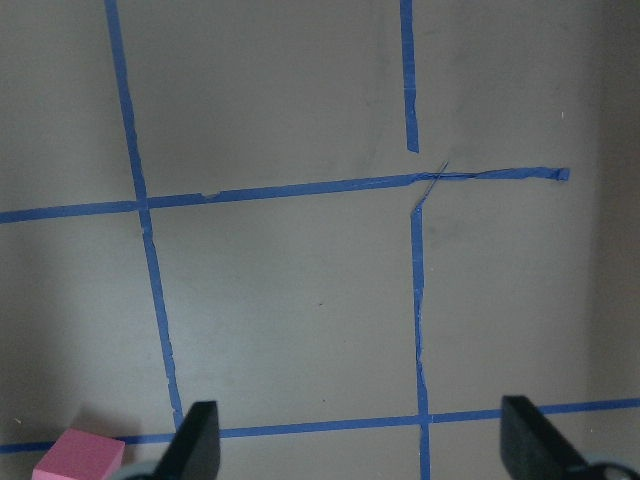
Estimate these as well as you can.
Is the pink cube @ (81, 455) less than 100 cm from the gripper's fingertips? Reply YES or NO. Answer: YES
